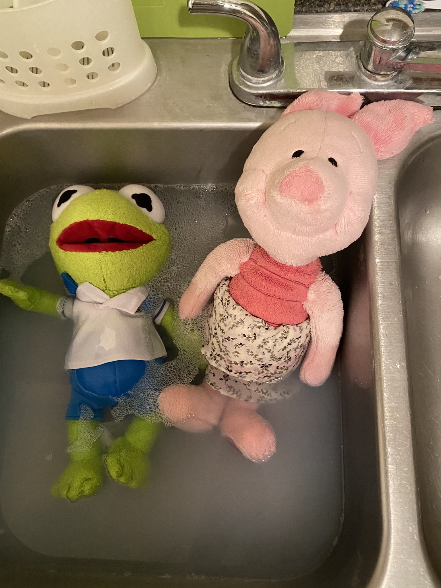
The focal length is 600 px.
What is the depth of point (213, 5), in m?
0.52
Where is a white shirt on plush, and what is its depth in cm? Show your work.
Position in the image: (110, 327)
Edges: (58, 312), (157, 332)
Size in the image = sqrt((157 - 58)**2 + (332 - 312)**2) = 101 px
True size ~ 10.7 cm
Depth = focal length * true size / size in the image = 600 * 10.7 / 101 = 63.6 cm
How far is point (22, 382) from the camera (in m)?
0.72
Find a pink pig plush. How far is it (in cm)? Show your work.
Position in the image: (286, 263)
Edges: (209, 428), (356, 96)
Size in the image = sqrt((356 - 209)**2 + (428 - 96)**2) = 363 px
True size ~ 33.6 cm
Depth = focal length * true size / size in the image = 600 * 33.6 / 363 = 55.5 cm
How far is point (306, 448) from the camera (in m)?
0.69
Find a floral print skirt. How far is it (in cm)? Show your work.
Position in the image: (250, 350)
Edges: (210, 313), (288, 390)
Size in the image = sqrt((288 - 210)**2 + (390 - 313)**2) = 110 px
True size ~ 10.9 cm
Depth = focal length * true size / size in the image = 600 * 10.9 / 110 = 59.5 cm
